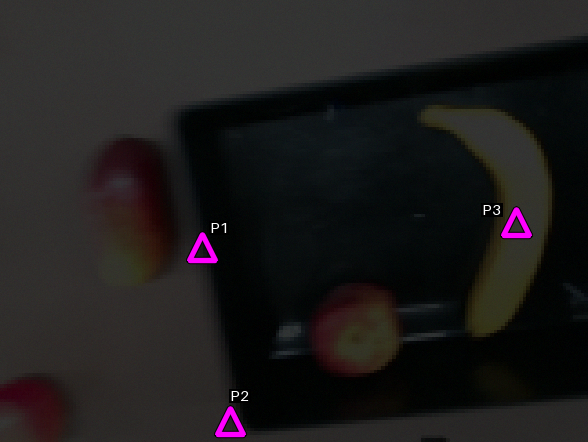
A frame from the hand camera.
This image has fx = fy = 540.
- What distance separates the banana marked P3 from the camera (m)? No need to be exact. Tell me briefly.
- The depth is 0.41 metres.
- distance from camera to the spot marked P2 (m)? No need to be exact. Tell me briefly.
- About 0.51 metres.
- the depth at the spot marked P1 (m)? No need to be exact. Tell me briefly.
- 0.37 metres.
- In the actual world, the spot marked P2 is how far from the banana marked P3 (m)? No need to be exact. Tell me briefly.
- approx 0.31 metres
